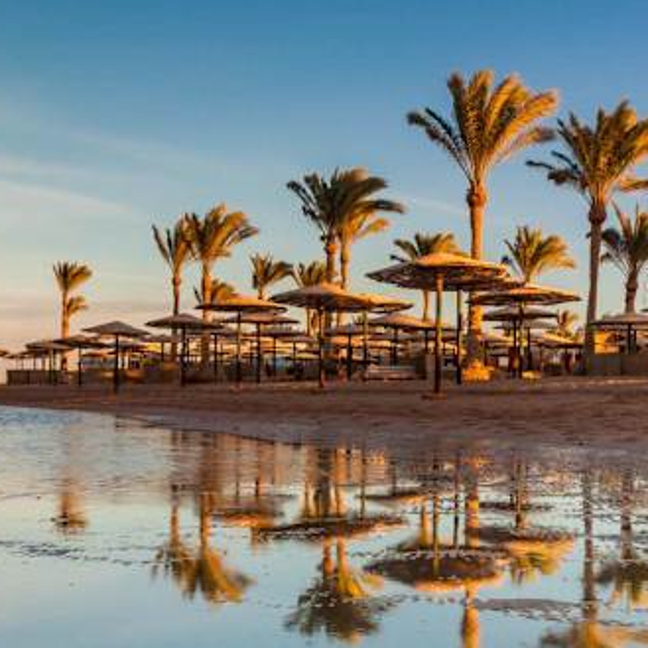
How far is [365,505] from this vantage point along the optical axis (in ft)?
23.6

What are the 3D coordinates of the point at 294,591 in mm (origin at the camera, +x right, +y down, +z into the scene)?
(-131, 1193, 4083)

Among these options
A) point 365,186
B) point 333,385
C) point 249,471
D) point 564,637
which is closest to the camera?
point 564,637

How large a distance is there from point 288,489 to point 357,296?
21.2 metres

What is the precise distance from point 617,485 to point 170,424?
1334 centimetres

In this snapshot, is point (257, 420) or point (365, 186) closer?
point (257, 420)

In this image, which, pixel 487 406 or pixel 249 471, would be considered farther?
pixel 487 406

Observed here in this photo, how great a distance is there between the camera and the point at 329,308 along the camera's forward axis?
3023cm

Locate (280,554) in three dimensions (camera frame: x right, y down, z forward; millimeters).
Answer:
(-237, 1261, 5020)

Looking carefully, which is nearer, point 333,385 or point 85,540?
point 85,540

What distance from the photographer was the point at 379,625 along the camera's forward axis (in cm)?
349

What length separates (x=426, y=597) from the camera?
13.1ft

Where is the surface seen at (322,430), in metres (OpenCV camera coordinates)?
(-0.05, 2.02, 17.57)

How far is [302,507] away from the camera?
7.11 metres

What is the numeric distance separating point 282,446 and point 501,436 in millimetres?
3657

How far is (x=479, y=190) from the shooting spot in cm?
3102

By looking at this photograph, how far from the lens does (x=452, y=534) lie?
5785mm

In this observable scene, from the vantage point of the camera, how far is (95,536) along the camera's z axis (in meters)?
5.55

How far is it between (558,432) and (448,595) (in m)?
11.5

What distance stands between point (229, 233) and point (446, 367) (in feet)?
61.1

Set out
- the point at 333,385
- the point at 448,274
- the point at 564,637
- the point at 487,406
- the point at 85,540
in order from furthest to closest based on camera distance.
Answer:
the point at 333,385
the point at 448,274
the point at 487,406
the point at 85,540
the point at 564,637

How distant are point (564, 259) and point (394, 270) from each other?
28.7 m

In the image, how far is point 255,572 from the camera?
4518 millimetres
